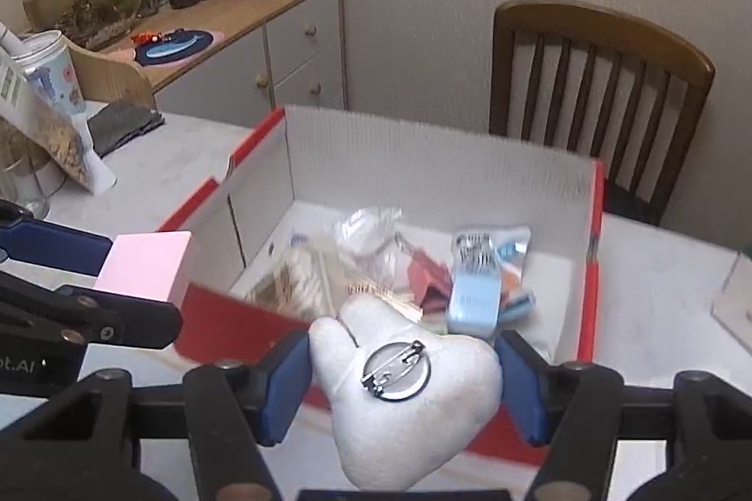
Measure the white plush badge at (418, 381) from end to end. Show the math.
True size ≈ 4.3 cm
Opposite edges: (331, 407), (497, 359)
Apparent size = √((497 − 331)² + (407 − 359)²) = 173 px
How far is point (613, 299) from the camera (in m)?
0.43
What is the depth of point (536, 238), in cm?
46.4
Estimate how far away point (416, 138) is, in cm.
44.5
